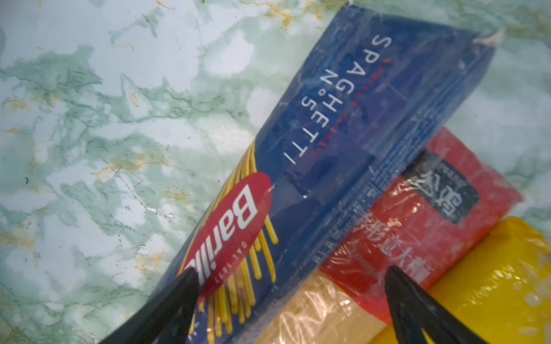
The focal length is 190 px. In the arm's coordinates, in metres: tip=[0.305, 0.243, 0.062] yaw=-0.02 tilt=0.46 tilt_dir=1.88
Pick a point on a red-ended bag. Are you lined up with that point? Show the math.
Red-ended bag: pixel (432, 208)
Spot straight below the gripper: (289, 276)
Error right in the image: about 0.070 m
Error up in the image: about 0.030 m
Image right, in the arm's axes = (cos(yaw), sin(yaw)) = (cos(-0.02), sin(-0.02)) = (1.000, -0.020)
Image up, in the arm's axes = (-sin(yaw), cos(yaw)) = (0.020, 1.000)
Move = error right * image right + error up * image up = 0.070 * (1.000, -0.020) + 0.030 * (0.020, 1.000) = (0.071, 0.029) m
New position = tip + move = (0.305, 0.243) + (0.071, 0.029) = (0.376, 0.272) m
Distance to move = sqrt(0.071^2 + 0.029^2) = 0.077 m
Lined up (within 0.02 m)? 0.077 >= 0.02, so no
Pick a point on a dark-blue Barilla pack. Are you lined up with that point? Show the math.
Dark-blue Barilla pack: pixel (343, 134)
Spot straight below the gripper: (289, 276)
Error right in the image: about 0.025 m
Error up in the image: about 0.065 m
Image right, in the arm's axes = (cos(yaw), sin(yaw)) = (cos(-0.02), sin(-0.02)) = (1.000, -0.020)
Image up, in the arm's axes = (-sin(yaw), cos(yaw)) = (0.020, 1.000)
Move = error right * image right + error up * image up = 0.025 * (1.000, -0.020) + 0.065 * (0.020, 1.000) = (0.026, 0.065) m
New position = tip + move = (0.305, 0.243) + (0.026, 0.065) = (0.331, 0.308) m
Distance to move = sqrt(0.026^2 + 0.065^2) = 0.070 m
Lined up (within 0.02 m)? 0.070 >= 0.02, so no
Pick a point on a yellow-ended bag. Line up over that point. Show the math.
Yellow-ended bag: pixel (506, 283)
Spot straight below the gripper: (289, 276)
Error right in the image: about 0.109 m
Error up in the image: about -0.006 m
Image right, in the arm's axes = (cos(yaw), sin(yaw)) = (cos(-0.02), sin(-0.02)) = (1.000, -0.020)
Image up, in the arm's axes = (-sin(yaw), cos(yaw)) = (0.020, 1.000)
Move = error right * image right + error up * image up = 0.109 * (1.000, -0.020) + (-0.006) * (0.020, 1.000) = (0.109, -0.008) m
New position = tip + move = (0.305, 0.243) + (0.109, -0.008) = (0.414, 0.235) m
Distance to move = sqrt(0.109^2 + (-0.008)^2) = 0.109 m
Lined up before moving (within 0.02 m)? 0.109 >= 0.02, so no
